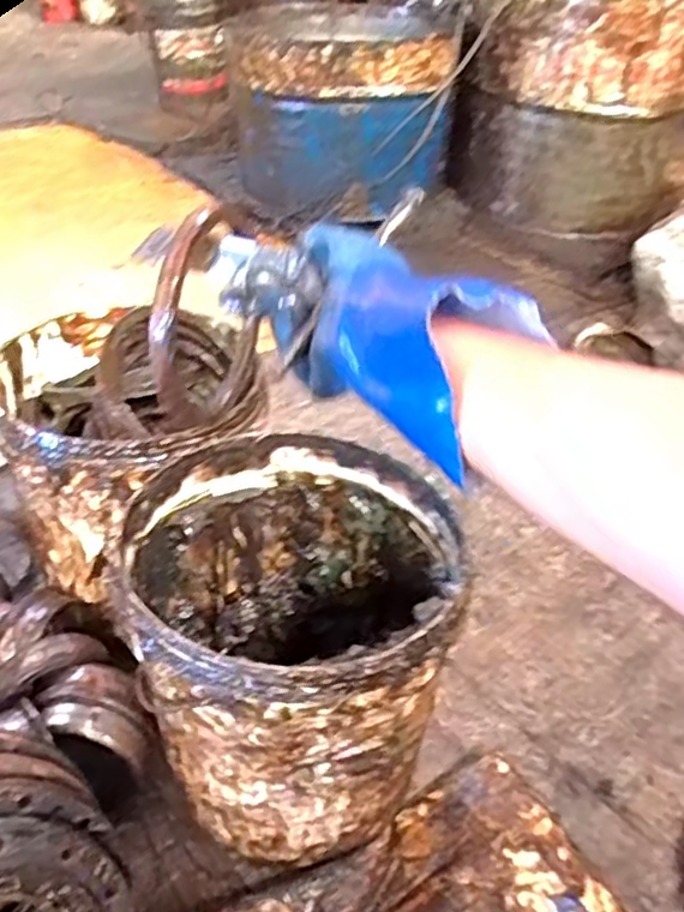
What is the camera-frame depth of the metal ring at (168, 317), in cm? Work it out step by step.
Edges: (203, 206), (203, 423)
Actual size parallel to the image plane ≈ 17.6 cm
Apparent size = 423 − 206 = 217 px
Focal length ≈ 780 px
Depth = focal length × actual size ÷ apparent size = 780 × 17.6 ÷ 217 = 63.3 cm
